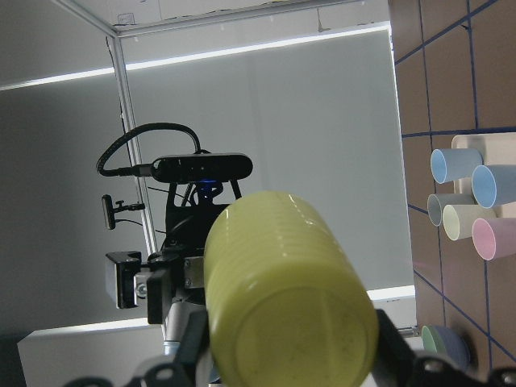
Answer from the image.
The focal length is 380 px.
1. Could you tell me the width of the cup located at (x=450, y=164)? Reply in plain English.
64 millimetres wide.
